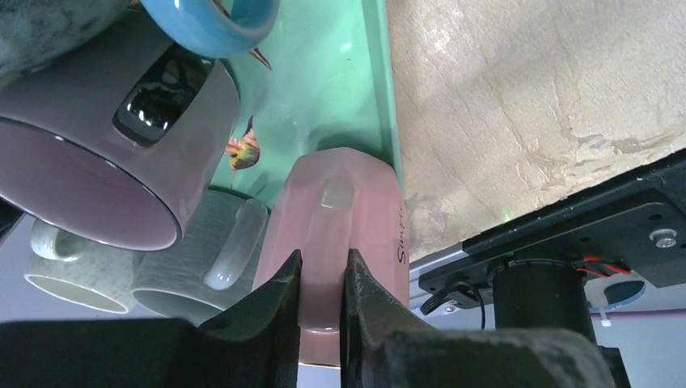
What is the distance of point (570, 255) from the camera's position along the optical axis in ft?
0.81

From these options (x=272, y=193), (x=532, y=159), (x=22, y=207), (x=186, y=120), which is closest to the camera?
(x=186, y=120)

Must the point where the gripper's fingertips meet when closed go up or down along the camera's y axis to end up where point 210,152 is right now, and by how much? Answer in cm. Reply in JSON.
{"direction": "up", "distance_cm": 4.6}

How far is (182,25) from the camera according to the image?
0.07 metres

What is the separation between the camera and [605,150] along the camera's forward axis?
18.8 centimetres

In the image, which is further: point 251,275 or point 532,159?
point 251,275

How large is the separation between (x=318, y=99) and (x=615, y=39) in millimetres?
137

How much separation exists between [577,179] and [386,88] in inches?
5.27

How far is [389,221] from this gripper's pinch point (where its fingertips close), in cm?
4.2

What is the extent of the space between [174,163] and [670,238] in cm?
29.0

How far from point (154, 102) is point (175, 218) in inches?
2.03

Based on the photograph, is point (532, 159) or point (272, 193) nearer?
point (532, 159)

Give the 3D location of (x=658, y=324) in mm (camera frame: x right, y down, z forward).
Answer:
(285, 117, 315)

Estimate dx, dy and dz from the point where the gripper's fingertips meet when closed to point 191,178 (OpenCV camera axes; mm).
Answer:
(-59, -33, -1)

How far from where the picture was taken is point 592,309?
1.035ft

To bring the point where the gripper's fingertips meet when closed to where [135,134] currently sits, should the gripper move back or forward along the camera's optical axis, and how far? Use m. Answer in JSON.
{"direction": "back", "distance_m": 0.030}

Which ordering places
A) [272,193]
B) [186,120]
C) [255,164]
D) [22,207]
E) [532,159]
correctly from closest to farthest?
[186,120] → [22,207] → [532,159] → [255,164] → [272,193]

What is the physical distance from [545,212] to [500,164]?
57 mm

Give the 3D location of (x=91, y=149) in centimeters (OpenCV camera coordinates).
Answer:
(-8.5, -1.6, 11.4)

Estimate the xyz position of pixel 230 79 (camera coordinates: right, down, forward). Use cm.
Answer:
(-6.1, -6.1, 18.0)

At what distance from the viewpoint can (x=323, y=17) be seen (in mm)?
153

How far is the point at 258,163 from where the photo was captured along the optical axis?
24.4 centimetres

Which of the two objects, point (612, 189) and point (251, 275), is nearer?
point (612, 189)

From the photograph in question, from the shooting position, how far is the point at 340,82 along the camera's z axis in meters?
0.18

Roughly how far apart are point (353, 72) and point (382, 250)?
0.09 meters

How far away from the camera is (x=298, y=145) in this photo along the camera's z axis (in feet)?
0.73

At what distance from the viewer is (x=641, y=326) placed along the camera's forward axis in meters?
0.32
